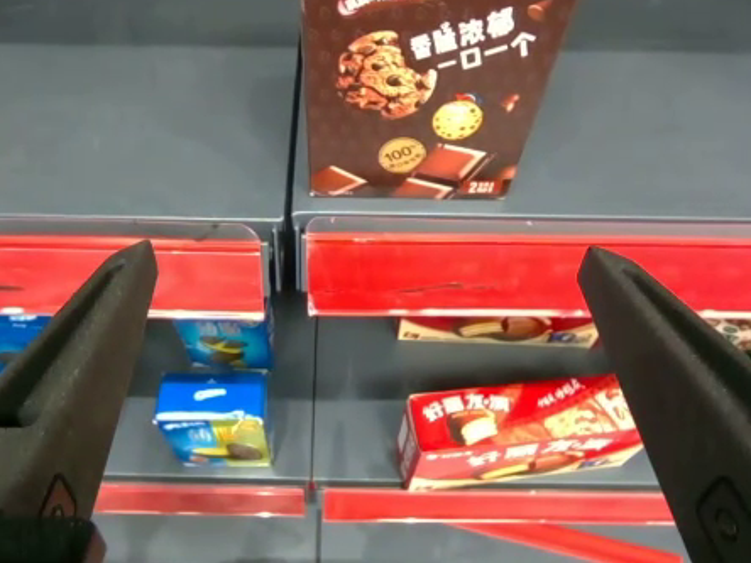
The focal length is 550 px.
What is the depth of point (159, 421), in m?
0.487
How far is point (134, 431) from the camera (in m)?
0.587
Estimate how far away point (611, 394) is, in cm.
50.5
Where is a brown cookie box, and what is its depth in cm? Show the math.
Pixel: (442, 85)
Endpoints: (305, 87), (545, 87)
Size in pixels = 545 − 305 = 240 px
Real size ≈ 9.0 cm
Distance = focal length × real size ÷ size in pixels = 550 × 9.0 ÷ 240 = 20.6 cm
